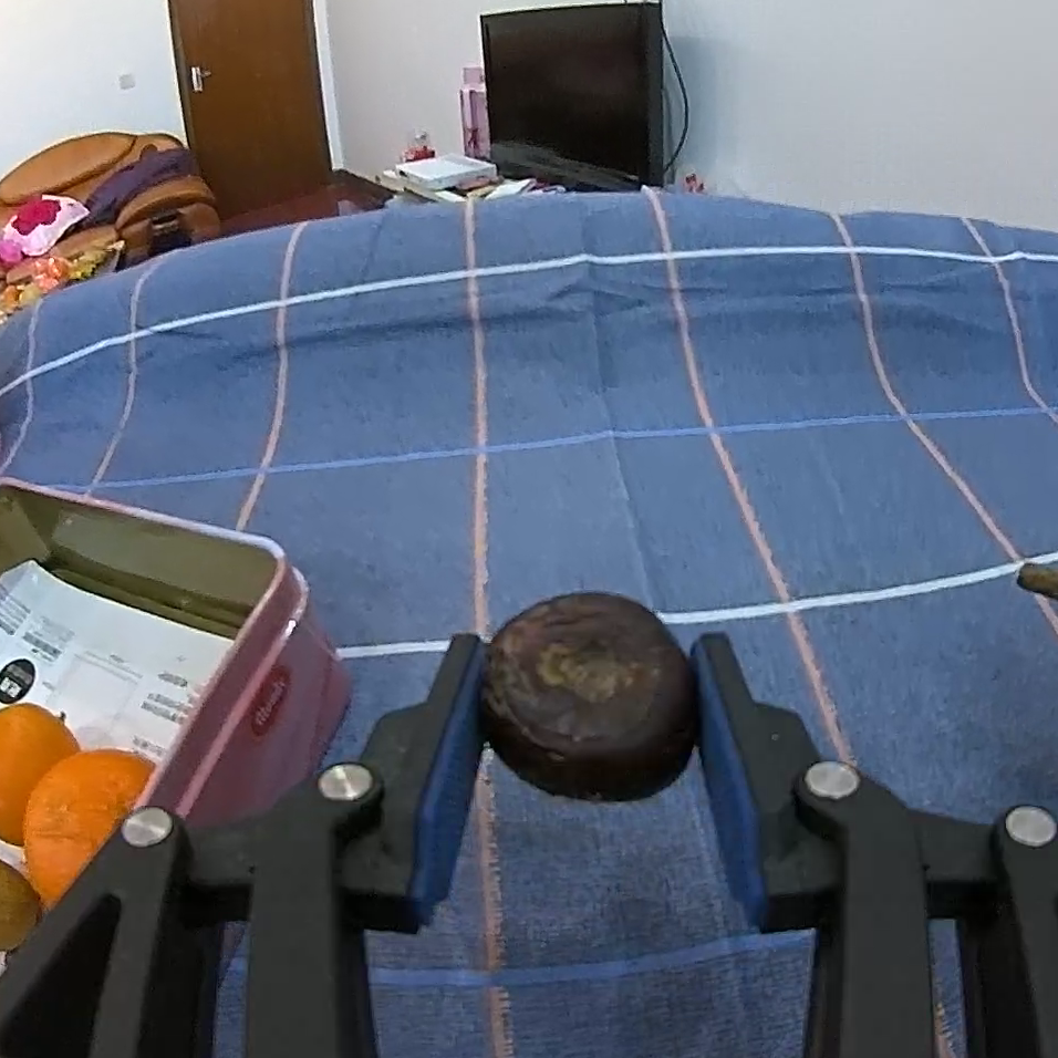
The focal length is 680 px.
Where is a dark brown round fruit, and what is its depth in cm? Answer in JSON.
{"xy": [589, 712], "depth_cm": 9.8}
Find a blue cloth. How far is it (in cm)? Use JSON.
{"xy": [719, 413], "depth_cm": 26.9}
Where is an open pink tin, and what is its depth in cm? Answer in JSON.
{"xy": [277, 701], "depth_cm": 13.4}
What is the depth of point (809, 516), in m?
0.222
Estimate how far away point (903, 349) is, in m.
0.290
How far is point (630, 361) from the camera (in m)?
0.281
